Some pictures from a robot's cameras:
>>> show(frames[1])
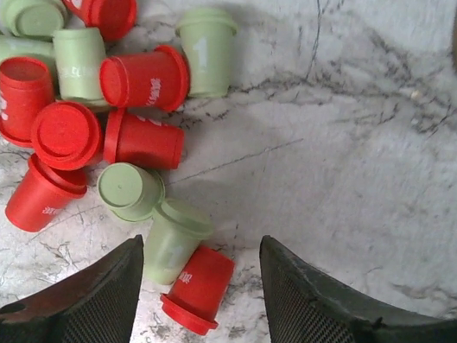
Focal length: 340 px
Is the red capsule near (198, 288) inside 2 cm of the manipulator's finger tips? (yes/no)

No.

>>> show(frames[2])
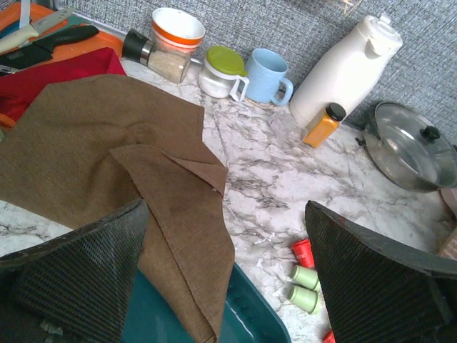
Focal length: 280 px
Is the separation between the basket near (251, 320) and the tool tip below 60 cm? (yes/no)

Yes.

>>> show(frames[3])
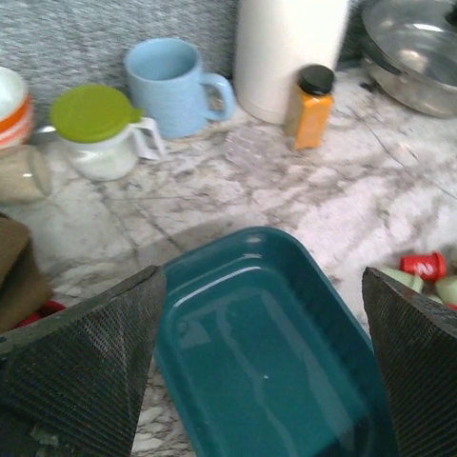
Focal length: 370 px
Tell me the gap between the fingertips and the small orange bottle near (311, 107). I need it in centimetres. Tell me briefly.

From the fingertips, the distance to the small orange bottle near (311, 107) comes to 34.2 cm.

